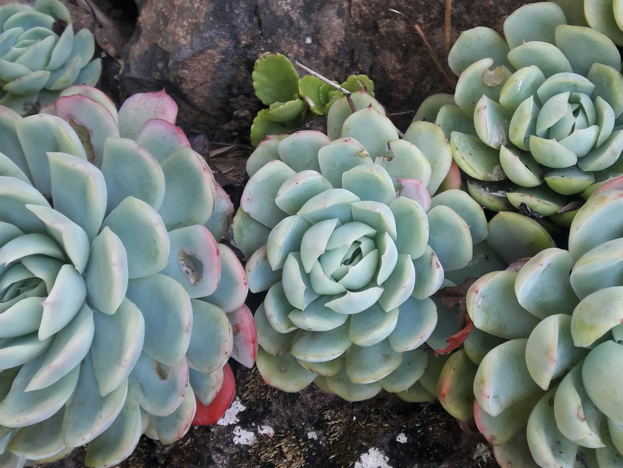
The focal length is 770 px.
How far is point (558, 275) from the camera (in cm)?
21.3
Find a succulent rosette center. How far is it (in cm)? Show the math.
Location: (355, 251)
Edge pixels: (334, 391), (372, 99)
Size in the image = √((372 − 334)² + (391 − 99)²) = 294 px
Actual size ≈ 8.4 cm
Depth = focal length × actual size ÷ size in the image = 770 × 8.4 ÷ 294 = 22.0 cm
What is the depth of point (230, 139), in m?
0.32
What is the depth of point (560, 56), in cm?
23.3
